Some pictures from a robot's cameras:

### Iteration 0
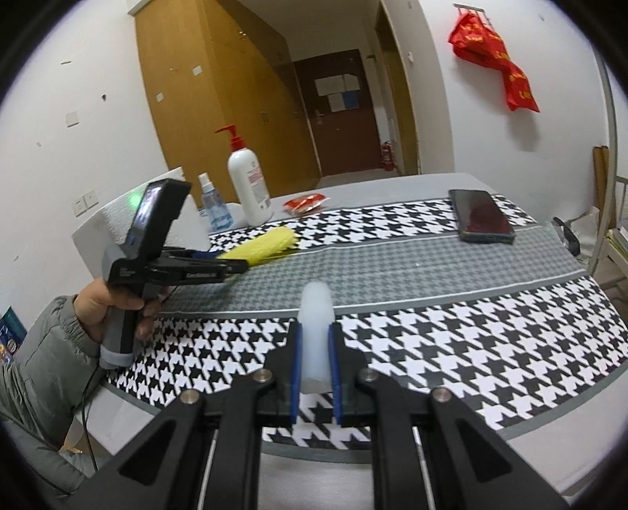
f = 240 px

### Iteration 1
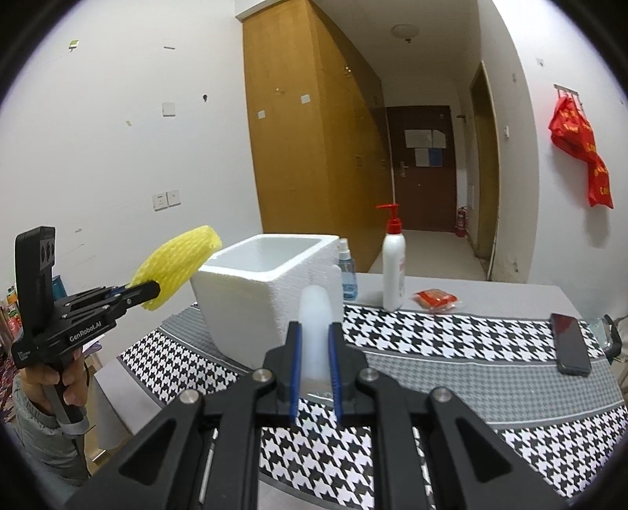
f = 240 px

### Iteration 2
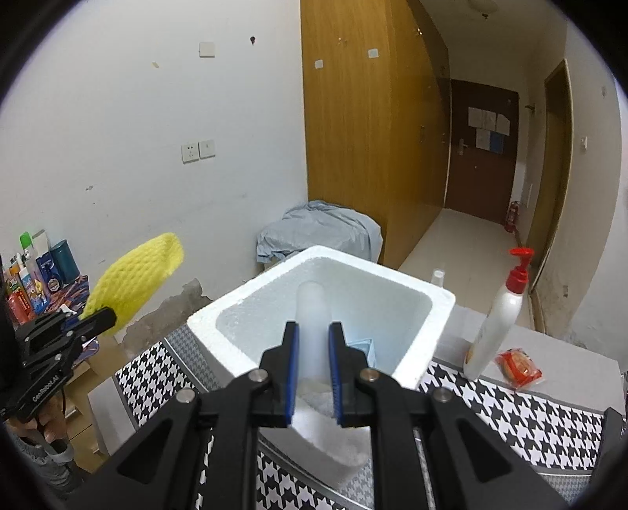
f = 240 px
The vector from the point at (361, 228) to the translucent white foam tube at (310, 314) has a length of 1.22 m.
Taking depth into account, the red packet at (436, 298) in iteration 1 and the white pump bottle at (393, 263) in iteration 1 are 0.11 m apart.
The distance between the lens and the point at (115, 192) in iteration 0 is 1.00 m.
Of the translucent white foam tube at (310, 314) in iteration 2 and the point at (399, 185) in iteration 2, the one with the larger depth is the point at (399, 185) in iteration 2.
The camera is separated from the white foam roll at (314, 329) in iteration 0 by 0.12 m.
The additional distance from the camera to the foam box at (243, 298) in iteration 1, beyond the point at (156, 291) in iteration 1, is 0.06 m.
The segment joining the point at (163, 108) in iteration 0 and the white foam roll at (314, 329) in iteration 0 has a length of 1.87 m.
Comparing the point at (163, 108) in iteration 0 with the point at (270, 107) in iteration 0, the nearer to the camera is the point at (163, 108) in iteration 0.
